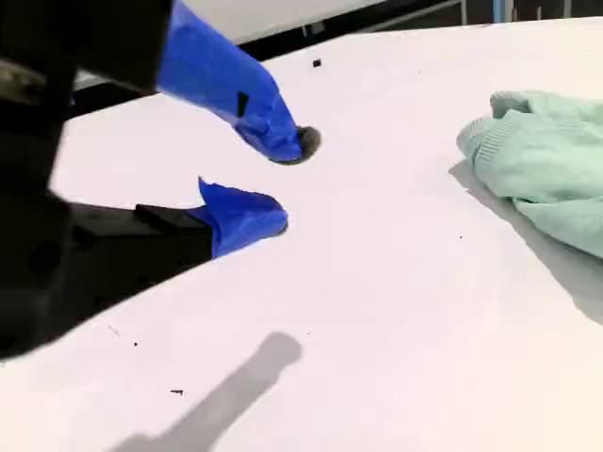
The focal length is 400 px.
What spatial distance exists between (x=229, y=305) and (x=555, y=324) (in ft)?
0.401

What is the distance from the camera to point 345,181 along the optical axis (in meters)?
0.271

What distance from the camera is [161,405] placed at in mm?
135

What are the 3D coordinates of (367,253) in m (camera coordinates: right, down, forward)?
(0.021, 0.018, 0.187)

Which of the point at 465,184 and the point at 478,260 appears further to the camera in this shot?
the point at 465,184

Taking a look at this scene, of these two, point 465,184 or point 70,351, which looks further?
point 465,184

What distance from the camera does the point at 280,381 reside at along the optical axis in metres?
0.132

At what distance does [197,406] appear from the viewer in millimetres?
131

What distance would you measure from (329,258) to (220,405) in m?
0.083

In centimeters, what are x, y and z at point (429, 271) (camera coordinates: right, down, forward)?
(4.3, 2.4, 16.5)

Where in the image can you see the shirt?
(537, 160)

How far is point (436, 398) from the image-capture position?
0.376 ft

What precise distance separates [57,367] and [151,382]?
0.048 m

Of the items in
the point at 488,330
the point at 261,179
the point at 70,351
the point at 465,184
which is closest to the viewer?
the point at 488,330

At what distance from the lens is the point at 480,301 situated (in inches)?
5.67

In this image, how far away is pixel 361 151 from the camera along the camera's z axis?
0.317 meters

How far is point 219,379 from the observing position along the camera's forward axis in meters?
0.140

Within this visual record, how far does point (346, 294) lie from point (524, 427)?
77 millimetres
